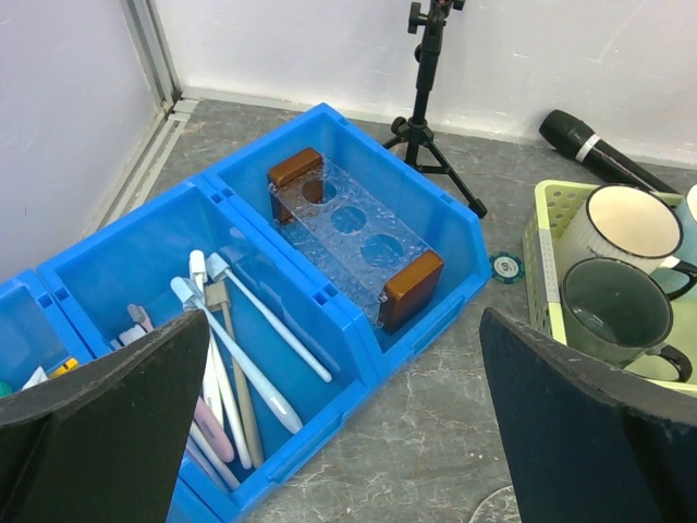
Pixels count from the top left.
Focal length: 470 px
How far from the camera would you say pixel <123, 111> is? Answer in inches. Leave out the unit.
24.1

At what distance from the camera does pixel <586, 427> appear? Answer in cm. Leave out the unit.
8.4

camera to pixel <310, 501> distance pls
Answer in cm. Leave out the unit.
38.0

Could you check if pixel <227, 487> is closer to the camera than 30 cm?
Nope

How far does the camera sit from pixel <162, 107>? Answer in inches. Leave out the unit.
26.8

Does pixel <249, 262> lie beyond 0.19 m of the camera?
Yep

